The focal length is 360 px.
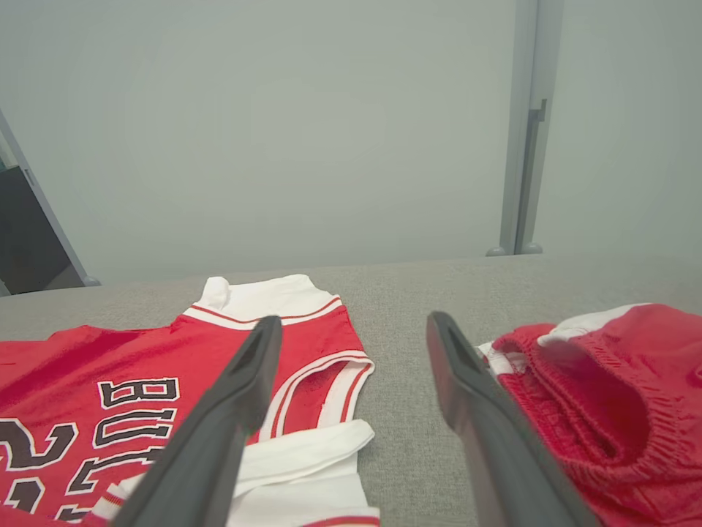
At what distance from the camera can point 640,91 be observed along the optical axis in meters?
0.548

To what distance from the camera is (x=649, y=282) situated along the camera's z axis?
0.350m

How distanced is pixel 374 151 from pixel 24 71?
59.1 centimetres

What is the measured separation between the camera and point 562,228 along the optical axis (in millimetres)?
668

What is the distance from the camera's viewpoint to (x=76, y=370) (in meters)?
0.288

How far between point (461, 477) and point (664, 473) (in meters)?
0.093

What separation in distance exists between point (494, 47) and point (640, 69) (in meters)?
0.224

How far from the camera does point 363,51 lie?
1.847 feet

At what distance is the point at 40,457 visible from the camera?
0.233 meters

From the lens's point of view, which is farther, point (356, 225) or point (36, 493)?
point (356, 225)

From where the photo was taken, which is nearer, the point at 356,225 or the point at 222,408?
the point at 222,408

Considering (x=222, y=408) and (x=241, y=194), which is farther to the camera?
(x=241, y=194)

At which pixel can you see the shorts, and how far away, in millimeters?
[650,409], 165 millimeters

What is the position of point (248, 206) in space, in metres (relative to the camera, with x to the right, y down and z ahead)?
(-0.197, -0.110, 0.687)

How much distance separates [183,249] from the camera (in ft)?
2.412

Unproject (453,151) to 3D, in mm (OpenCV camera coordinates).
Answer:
(179, -195, 624)

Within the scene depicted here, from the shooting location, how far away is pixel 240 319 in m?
0.341

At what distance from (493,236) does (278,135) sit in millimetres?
440
